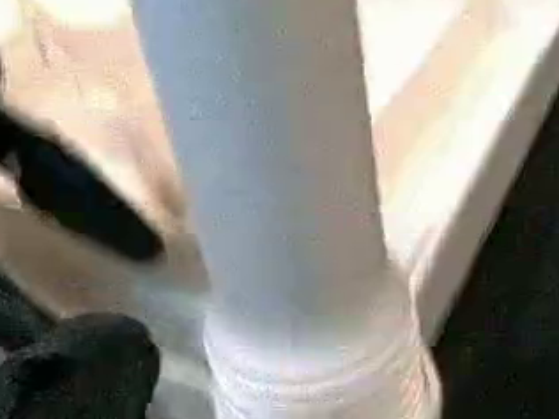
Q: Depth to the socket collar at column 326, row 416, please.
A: Roughly 14.9 cm.
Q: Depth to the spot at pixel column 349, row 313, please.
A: Roughly 14.6 cm.
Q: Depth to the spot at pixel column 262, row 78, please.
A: Roughly 11.8 cm.
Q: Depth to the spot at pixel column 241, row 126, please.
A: Roughly 12.2 cm.
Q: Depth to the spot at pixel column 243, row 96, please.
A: Roughly 11.9 cm.
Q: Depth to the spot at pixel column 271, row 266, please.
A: Roughly 13.6 cm.
